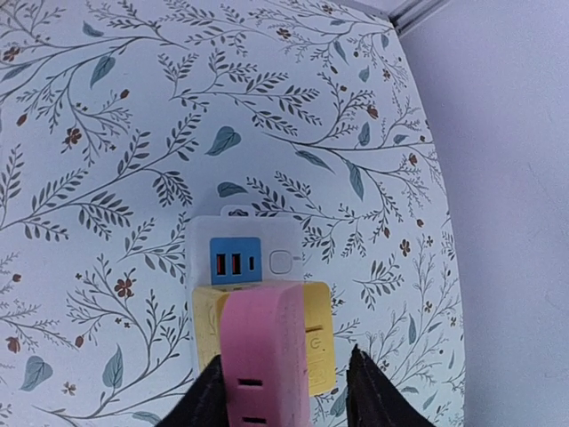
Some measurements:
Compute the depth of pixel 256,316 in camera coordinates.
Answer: That's 8.6 centimetres.
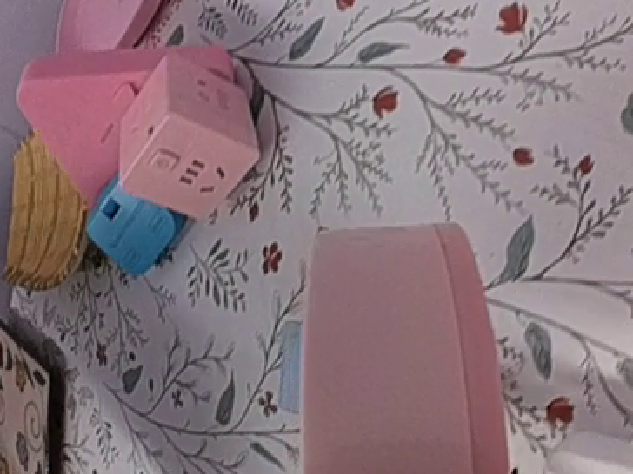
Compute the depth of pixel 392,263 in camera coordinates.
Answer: That's 9.4 centimetres.
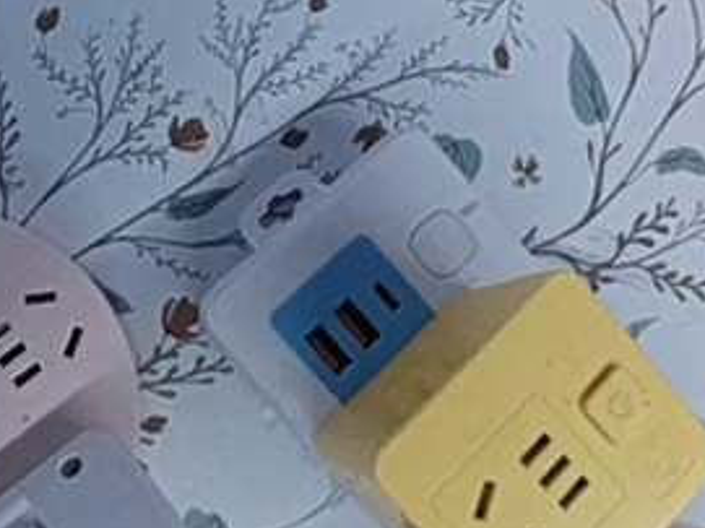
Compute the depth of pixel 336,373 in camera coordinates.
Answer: That's 22.6 centimetres.
